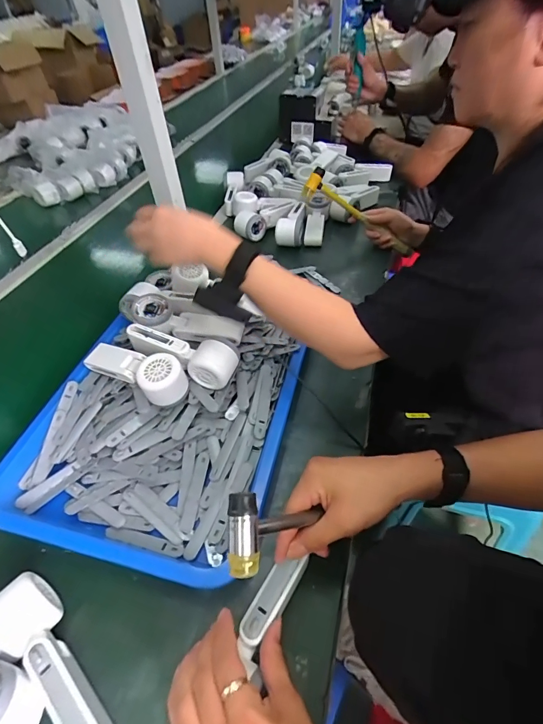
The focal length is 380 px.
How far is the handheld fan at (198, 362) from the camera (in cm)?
52.8
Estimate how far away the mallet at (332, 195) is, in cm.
77.7
